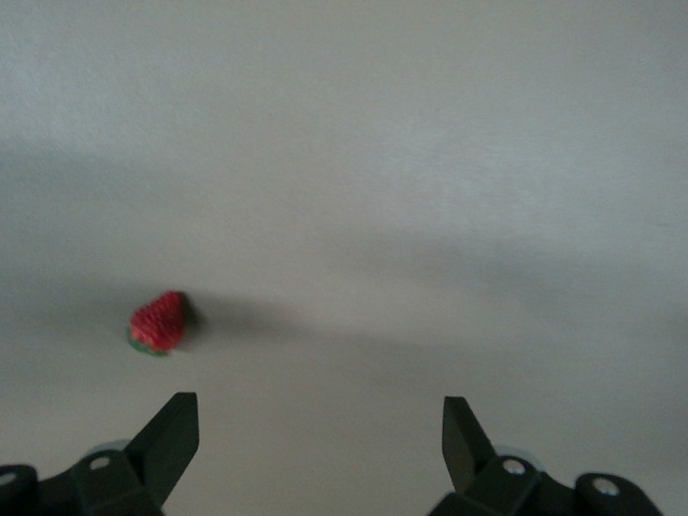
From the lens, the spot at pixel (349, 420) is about 29 cm away.
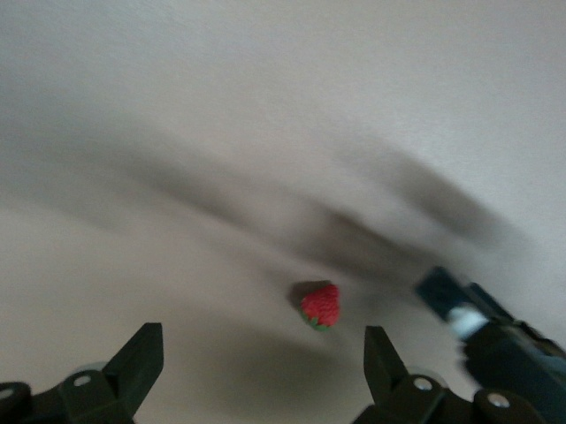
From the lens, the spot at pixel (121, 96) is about 22 cm away.
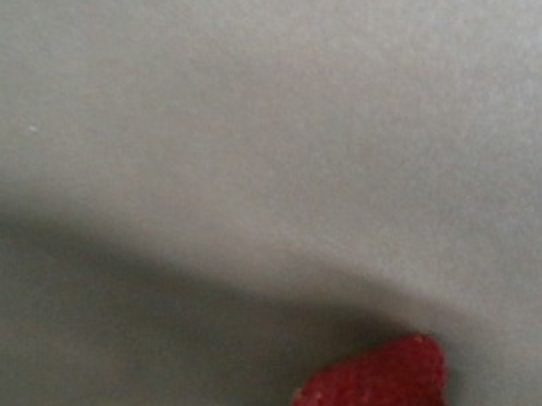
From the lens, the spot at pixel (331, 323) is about 16 cm away.
